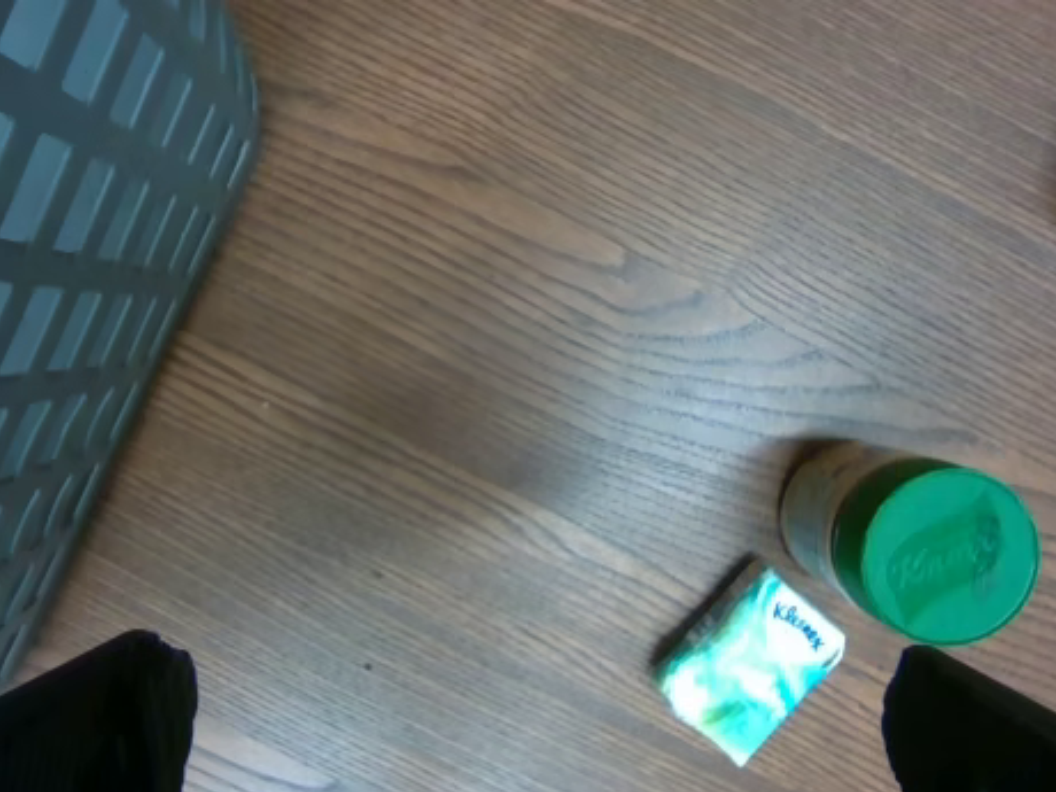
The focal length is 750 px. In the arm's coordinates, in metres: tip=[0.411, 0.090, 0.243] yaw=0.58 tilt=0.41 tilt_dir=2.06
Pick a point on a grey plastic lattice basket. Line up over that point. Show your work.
Grey plastic lattice basket: at (26, 129)
Where the gripper would land: (507, 462)
Error right in the image ≈ -0.106 m
Error up in the image ≈ 0.091 m
Image right, in the arm's axes = (cos(yaw), sin(yaw)) = (cos(0.58), sin(0.58)) = (0.836, 0.548)
Image up, in the arm's axes = (-sin(yaw), cos(yaw)) = (-0.548, 0.836)
Move = error right · image right + error up · image up = -0.106 · (0.836, 0.548) + 0.091 · (-0.548, 0.836) = (-0.138, 0.018) m
New position = tip + move = (0.411, 0.090) + (-0.138, 0.018) = (0.273, 0.108) m
Length of the move = √((-0.138)² + 0.018²) = 0.139 m
Already lined up (within 0.02 m)? 0.139 ≥ 0.02, so no
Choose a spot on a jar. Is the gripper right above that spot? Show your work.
Jar: at (907, 529)
Where the gripper would land: (507, 462)
Error right in the image ≈ 0.142 m
Error up in the image ≈ -0.014 m
Image right, in the arm's axes = (cos(yaw), sin(yaw)) = (cos(0.58), sin(0.58)) = (0.836, 0.548)
Image up, in the arm's axes = (-sin(yaw), cos(yaw)) = (-0.548, 0.836)
Move = error right · image right + error up · image up = 0.142 · (0.836, 0.548) + (-0.014) · (-0.548, 0.836) = (0.126, 0.066) m
New position = tip + move = (0.411, 0.090) + (0.126, 0.066) = (0.537, 0.156) m
Length of the move = √(0.126² + 0.066²) = 0.142 m
Lined up (within 0.02 m)? 0.142 ≥ 0.02, so no
